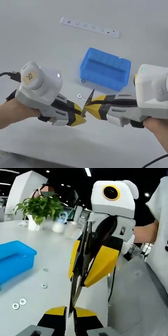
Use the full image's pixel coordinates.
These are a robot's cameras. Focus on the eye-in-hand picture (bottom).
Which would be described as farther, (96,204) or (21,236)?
(21,236)

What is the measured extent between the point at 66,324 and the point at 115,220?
0.701ft

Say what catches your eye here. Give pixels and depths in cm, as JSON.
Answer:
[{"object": "potted plant", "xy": [39, 206], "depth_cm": 49.9}]

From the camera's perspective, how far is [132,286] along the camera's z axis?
247 mm

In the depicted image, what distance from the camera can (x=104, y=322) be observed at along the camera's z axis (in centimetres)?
15.5

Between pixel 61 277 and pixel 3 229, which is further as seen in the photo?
pixel 3 229

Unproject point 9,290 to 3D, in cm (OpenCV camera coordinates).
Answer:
(-17.2, 8.3, 12.6)

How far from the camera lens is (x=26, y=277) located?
7.37 inches

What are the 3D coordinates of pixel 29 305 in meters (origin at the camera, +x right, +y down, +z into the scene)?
(-0.111, 0.109, 0.123)

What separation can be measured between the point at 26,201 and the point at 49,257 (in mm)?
579

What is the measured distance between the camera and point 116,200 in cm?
11.4

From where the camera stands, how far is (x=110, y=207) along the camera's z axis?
0.415 ft

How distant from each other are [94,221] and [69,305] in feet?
0.610

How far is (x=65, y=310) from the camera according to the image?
0.259ft

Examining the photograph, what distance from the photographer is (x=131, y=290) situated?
0.239m

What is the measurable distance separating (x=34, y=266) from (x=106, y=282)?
0.920 ft

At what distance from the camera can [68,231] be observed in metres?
0.630

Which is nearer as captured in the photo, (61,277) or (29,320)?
(29,320)
